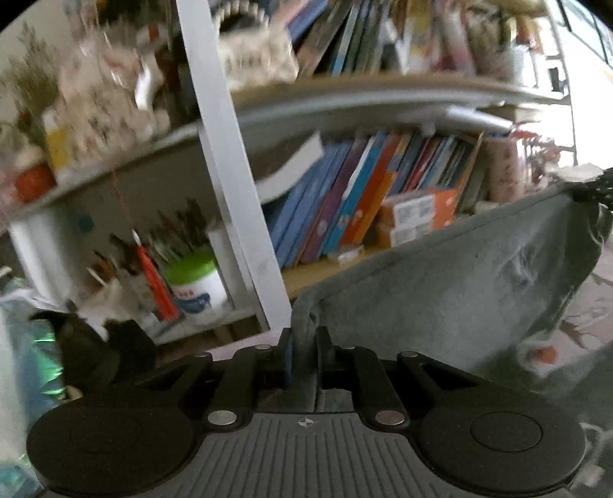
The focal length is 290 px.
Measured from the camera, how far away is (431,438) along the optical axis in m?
0.049

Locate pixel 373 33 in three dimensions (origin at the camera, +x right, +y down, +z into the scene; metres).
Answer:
(0.119, -0.417, 0.381)

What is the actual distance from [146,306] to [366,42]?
2.109 feet

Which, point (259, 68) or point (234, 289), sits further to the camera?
point (234, 289)

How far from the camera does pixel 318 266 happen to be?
47.4 cm

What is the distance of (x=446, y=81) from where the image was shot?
0.405 m

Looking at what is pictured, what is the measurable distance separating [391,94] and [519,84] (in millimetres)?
326

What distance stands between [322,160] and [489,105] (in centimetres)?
54.0

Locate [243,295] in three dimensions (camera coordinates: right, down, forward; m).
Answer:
(-0.109, 0.052, 0.486)

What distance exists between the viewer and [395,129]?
0.479 metres

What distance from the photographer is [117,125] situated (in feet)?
0.896

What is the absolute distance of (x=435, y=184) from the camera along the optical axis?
0.536m

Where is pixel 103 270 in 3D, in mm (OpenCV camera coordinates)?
(-430, 12, 495)

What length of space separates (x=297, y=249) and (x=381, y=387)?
0.429m

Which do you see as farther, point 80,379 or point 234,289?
point 234,289

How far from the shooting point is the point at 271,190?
40.9cm

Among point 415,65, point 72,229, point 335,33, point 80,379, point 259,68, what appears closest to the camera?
point 80,379

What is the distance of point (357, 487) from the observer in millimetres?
39

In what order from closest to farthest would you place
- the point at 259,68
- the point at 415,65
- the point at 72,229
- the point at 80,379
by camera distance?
1. the point at 80,379
2. the point at 259,68
3. the point at 415,65
4. the point at 72,229

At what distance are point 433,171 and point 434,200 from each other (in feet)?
0.283

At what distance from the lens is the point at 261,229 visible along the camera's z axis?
0.383 m

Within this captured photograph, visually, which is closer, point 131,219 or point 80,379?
point 80,379

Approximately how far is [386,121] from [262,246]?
0.340m
